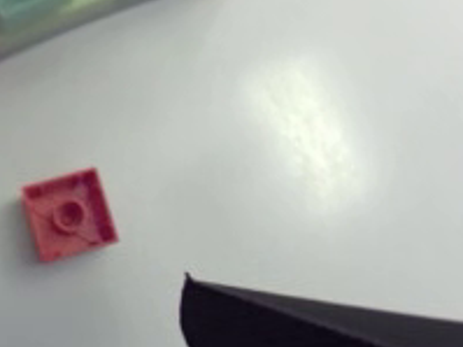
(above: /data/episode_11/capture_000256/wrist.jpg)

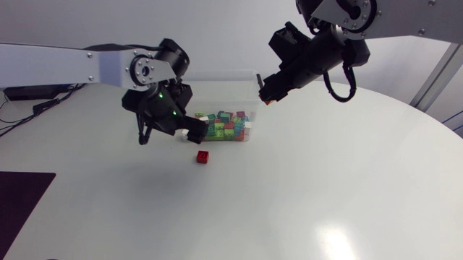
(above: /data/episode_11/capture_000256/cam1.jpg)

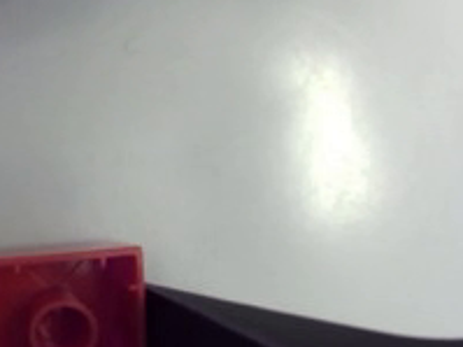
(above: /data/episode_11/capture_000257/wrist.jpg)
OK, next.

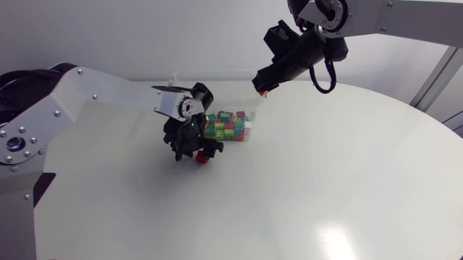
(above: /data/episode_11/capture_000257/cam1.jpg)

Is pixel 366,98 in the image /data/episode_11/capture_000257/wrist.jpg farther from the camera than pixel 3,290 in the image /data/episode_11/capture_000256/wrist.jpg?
No.
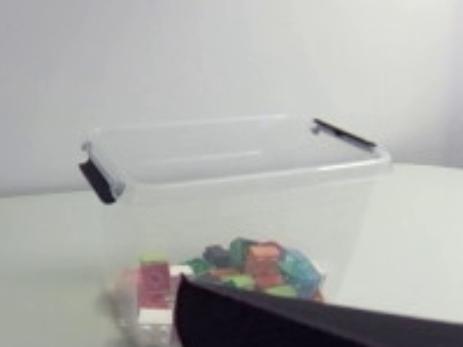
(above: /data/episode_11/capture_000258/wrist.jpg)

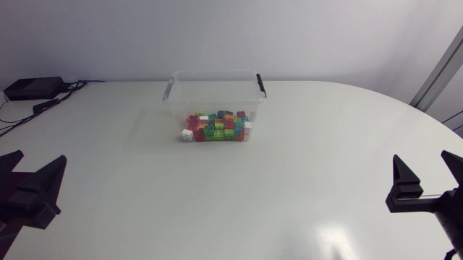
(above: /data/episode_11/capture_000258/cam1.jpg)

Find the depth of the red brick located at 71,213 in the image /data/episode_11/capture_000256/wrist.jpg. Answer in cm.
20.8
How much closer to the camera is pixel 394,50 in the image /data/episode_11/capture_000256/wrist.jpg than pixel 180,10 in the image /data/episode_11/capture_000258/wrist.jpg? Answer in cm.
53.0
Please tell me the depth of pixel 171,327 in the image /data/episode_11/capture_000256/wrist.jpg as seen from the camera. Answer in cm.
22.9
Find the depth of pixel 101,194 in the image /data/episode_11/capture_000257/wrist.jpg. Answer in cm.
11.8
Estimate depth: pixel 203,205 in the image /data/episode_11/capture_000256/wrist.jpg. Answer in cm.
24.5
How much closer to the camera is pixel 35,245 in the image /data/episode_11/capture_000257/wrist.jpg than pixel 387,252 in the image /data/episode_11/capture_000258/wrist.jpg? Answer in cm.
61.4
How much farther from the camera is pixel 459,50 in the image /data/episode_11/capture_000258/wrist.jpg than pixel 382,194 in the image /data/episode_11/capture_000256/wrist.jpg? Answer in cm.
89.8
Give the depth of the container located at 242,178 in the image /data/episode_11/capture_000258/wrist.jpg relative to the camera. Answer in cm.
43.0
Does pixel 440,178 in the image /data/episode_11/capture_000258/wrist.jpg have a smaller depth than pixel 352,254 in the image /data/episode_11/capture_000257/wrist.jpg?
No.
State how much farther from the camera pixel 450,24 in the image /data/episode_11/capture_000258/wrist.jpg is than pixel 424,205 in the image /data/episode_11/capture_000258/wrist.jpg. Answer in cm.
24.3
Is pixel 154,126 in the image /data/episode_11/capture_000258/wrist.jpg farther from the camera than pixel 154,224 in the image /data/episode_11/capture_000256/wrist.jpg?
Yes.
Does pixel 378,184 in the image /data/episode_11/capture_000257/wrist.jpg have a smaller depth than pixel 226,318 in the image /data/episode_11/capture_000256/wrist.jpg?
No.
